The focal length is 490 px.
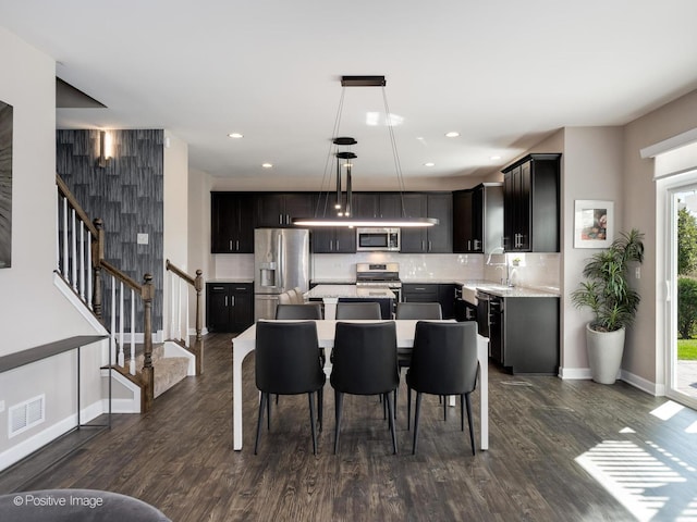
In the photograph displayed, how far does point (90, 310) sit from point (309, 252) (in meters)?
4.84

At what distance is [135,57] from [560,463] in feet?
12.9

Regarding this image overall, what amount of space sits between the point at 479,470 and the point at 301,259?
550 centimetres

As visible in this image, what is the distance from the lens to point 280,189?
8.78 meters

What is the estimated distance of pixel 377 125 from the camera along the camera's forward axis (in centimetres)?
518

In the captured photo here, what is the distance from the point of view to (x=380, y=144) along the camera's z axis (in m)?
6.01

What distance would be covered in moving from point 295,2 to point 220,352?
498cm

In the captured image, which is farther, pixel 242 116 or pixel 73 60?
pixel 242 116

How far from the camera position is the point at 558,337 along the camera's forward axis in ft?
17.7

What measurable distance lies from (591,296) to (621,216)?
92cm

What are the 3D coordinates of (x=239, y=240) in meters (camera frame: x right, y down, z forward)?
(-1.90, -0.35, 8.49)

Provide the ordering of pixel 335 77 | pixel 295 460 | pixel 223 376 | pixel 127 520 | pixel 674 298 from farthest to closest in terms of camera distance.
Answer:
pixel 223 376
pixel 674 298
pixel 335 77
pixel 295 460
pixel 127 520

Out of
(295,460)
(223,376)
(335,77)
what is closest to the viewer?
(295,460)

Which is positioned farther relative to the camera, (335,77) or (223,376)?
(223,376)

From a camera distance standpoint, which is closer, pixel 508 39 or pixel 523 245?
pixel 508 39

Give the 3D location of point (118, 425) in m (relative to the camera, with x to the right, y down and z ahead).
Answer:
(-1.79, 1.28, 3.79)

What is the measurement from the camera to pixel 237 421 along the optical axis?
10.8 ft

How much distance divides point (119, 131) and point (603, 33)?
4783mm

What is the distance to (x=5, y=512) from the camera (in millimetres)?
1048

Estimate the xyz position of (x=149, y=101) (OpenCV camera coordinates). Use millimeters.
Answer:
(-1799, -1444, 4418)

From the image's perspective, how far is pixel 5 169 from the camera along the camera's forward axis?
10.0 feet

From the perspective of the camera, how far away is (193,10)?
2.76 m

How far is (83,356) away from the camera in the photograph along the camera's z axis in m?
3.80
